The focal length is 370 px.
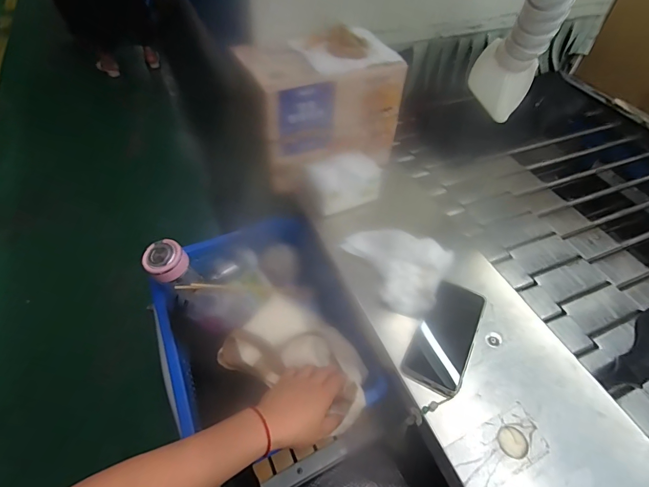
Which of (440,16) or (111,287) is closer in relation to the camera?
(440,16)

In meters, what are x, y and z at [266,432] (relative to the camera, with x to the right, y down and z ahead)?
(-0.064, 0.208, 0.412)

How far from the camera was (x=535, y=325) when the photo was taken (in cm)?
58.1

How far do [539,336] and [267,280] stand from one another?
473 millimetres

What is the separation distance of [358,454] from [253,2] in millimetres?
779

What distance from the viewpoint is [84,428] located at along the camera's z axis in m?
1.31

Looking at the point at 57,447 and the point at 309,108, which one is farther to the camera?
the point at 57,447

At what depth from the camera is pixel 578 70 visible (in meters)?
1.15

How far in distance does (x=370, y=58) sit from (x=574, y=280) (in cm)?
55.8

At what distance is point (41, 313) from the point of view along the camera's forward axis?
1.45 meters

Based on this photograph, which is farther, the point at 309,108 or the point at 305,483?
the point at 309,108

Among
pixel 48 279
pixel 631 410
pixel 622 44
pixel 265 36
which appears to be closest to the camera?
pixel 631 410

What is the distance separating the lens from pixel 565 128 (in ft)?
3.51

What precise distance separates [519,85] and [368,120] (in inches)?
13.77

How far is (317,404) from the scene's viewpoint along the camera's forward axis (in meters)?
0.47

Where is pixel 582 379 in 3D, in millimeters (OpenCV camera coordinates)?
(355, 187, 523)

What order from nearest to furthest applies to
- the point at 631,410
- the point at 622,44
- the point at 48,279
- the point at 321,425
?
the point at 321,425 < the point at 631,410 < the point at 622,44 < the point at 48,279

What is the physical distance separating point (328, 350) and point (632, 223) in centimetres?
102.3

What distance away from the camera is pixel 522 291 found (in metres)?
0.68

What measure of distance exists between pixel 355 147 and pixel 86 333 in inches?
49.06

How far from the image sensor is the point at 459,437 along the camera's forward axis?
1.550 ft

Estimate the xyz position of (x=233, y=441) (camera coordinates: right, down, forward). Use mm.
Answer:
(-96, 208, 394)

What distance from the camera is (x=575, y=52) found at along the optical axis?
3.691ft
